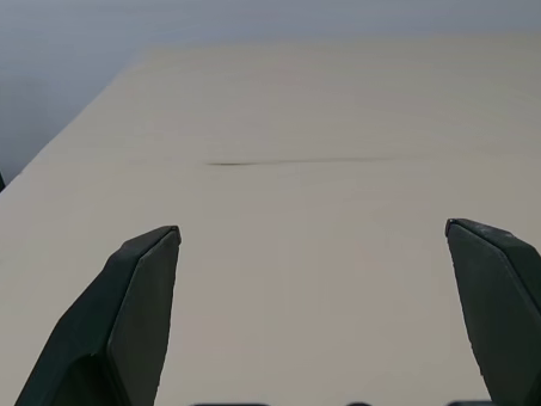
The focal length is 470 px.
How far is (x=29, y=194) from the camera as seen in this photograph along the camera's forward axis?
0.39 meters

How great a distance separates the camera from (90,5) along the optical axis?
3.096 ft

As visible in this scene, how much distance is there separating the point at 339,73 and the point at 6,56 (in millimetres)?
766

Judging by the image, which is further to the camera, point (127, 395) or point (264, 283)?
point (264, 283)

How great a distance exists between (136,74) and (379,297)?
592mm

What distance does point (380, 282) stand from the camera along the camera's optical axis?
27.9 cm

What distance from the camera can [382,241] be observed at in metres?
0.32

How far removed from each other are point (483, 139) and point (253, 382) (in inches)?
14.41

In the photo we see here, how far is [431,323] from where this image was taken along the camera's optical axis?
0.810 feet

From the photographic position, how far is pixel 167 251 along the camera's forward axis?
11.4cm

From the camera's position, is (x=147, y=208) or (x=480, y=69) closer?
(x=147, y=208)

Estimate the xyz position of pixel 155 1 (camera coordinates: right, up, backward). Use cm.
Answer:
(-21.8, 38.3, -91.5)

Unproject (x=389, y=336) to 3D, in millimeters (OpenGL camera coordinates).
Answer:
(62, -69, -240)

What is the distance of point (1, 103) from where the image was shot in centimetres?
109.9

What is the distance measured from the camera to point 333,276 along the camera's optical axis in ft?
0.93

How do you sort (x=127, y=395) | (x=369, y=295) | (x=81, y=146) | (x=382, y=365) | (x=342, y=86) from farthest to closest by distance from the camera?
(x=342, y=86), (x=81, y=146), (x=369, y=295), (x=382, y=365), (x=127, y=395)

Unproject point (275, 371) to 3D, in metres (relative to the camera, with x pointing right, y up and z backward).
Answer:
(0.002, -0.080, -0.220)

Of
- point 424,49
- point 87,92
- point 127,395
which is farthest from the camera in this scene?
point 87,92

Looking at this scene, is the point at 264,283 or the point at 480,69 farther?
the point at 480,69

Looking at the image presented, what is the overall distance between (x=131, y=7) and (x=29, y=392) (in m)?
0.98

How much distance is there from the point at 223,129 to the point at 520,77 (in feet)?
1.40

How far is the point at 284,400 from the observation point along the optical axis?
20.5cm

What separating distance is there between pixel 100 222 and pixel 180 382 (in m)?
0.17
